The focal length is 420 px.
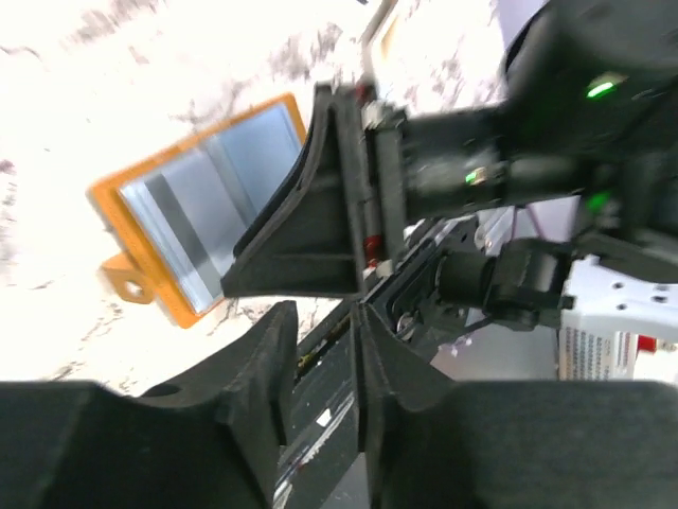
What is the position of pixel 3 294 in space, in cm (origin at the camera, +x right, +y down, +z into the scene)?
(-17.2, 1.8, 20.9)

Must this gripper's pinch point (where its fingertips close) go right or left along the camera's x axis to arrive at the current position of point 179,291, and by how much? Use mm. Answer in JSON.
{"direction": "left", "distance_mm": 96}

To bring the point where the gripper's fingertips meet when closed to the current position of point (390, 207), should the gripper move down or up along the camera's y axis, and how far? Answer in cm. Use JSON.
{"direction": "up", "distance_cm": 4.4}

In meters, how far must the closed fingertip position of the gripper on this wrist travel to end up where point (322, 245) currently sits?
0.072

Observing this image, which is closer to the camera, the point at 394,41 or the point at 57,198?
the point at 57,198

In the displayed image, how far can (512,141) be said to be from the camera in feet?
0.659

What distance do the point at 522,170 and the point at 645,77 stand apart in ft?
0.229

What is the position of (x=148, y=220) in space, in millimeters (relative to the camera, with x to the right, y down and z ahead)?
(-114, -23, 242)

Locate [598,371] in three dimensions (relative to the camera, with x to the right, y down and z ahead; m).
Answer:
(0.363, 0.159, 0.585)

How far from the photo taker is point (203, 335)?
290 millimetres

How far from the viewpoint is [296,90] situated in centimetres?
32.6

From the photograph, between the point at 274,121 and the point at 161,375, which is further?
the point at 274,121

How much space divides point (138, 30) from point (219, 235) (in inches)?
5.13

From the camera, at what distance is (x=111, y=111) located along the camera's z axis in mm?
236

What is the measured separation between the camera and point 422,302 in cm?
46.4

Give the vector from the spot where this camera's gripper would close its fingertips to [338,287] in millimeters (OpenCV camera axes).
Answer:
(5, -4, 74)

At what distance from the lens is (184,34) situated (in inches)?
10.26

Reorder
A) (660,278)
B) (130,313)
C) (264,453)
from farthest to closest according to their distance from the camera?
(130,313), (660,278), (264,453)

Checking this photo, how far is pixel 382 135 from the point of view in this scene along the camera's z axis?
185mm

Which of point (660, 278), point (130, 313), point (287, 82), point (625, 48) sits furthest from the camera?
point (287, 82)

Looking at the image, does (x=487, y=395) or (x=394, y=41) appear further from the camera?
(x=394, y=41)

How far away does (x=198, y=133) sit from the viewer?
27.3 centimetres

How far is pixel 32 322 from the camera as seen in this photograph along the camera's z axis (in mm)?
219

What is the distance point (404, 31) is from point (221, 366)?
41.9cm

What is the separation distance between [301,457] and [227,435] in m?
0.338

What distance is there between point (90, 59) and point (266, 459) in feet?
0.777

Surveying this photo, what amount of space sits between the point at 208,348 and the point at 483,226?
40.7 cm
